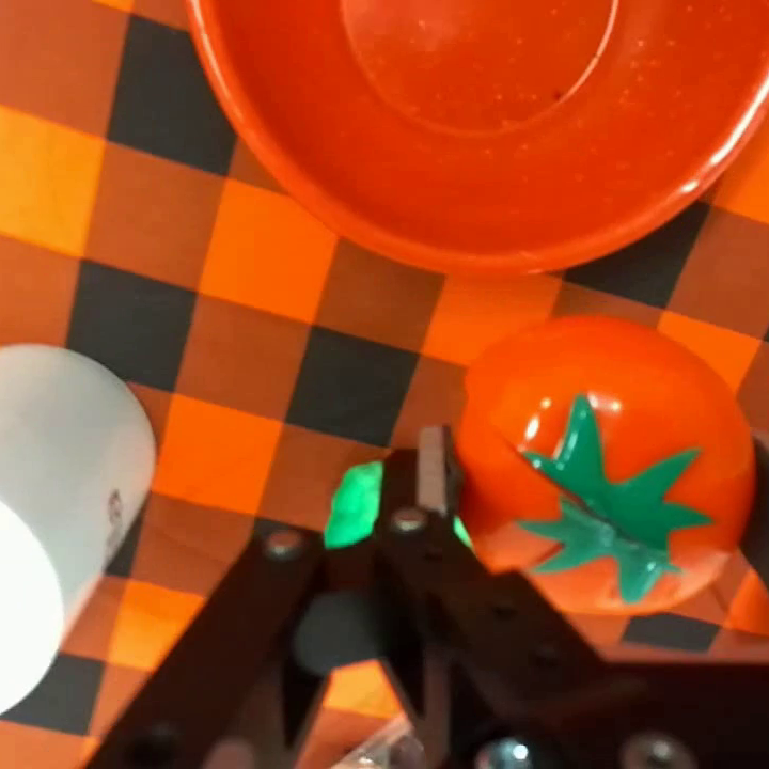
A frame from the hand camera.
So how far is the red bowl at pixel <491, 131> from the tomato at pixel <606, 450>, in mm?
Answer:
I'd say 157 millimetres.
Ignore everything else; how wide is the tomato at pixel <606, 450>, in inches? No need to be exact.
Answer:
I'd estimate 2 inches.
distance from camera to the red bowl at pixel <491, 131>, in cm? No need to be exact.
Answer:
Close to 27 centimetres.
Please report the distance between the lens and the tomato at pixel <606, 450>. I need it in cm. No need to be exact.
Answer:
It's about 14 centimetres away.
